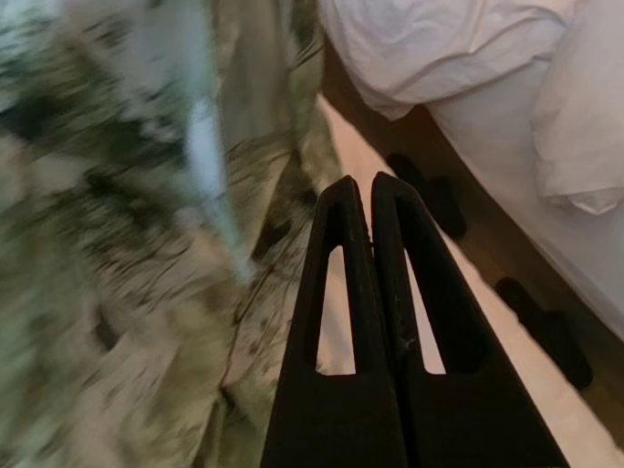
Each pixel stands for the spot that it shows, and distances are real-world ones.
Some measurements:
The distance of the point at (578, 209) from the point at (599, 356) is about 52.0 centimetres.
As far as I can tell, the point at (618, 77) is 80.1 centimetres from the camera.
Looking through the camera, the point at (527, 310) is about 125.0 centimetres away.
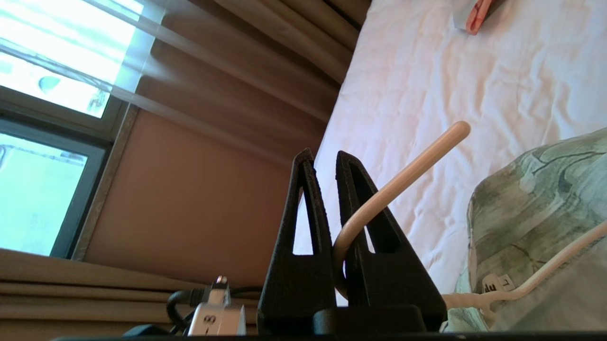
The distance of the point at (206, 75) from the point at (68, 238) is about 90.9 centimetres.
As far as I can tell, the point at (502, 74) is 54.5 centimetres from the camera.
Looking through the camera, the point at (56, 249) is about 125.3 centimetres away.
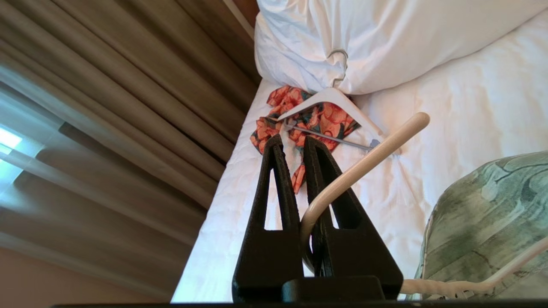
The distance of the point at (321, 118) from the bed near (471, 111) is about 35.6 centimetres.
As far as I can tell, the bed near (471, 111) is 53.9 centimetres from the camera.
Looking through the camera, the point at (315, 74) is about 78.6 centimetres away.
